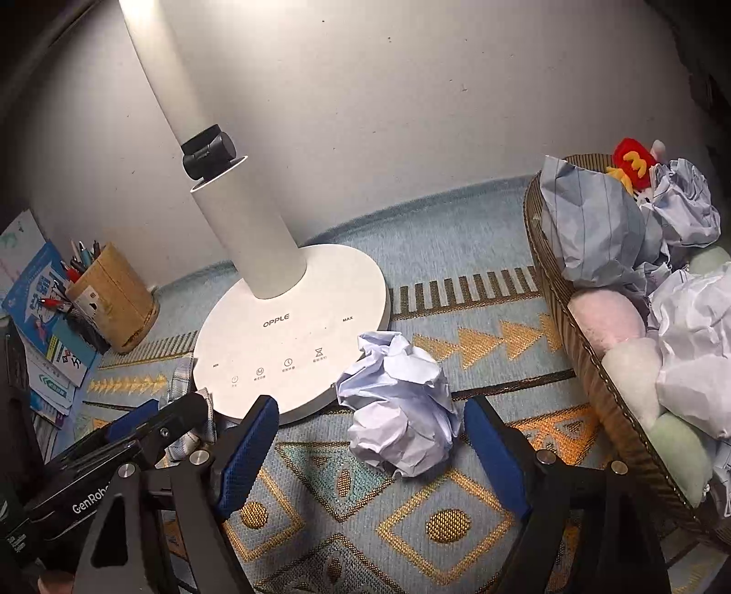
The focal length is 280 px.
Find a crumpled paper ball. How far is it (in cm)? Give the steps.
Pixel: (402, 402)
Edge pixels: (353, 414), (449, 390)
Apparent size = √((449 − 353)² + (414 − 390)²) = 99 px
Physical size ≈ 3.5 cm
Distance = focal length × physical size / apparent size = 280 × 3.5 / 99 = 9.9 cm
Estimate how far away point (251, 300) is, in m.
0.211
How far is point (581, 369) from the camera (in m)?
0.069
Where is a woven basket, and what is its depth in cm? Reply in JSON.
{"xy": [566, 315], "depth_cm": 6.7}
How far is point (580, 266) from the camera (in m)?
0.092
